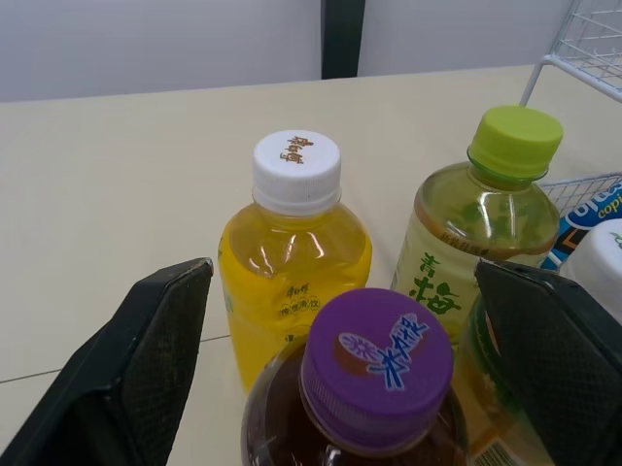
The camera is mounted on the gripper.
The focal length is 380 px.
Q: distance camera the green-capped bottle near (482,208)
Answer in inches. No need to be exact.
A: about 6in
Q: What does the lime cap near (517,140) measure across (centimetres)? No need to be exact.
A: about 3cm
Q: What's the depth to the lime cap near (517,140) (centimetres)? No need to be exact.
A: about 14cm
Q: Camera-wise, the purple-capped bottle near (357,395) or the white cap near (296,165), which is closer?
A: the purple-capped bottle
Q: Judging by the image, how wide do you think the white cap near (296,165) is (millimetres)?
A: about 28mm
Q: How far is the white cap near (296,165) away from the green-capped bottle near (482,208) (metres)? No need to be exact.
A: about 0.08m
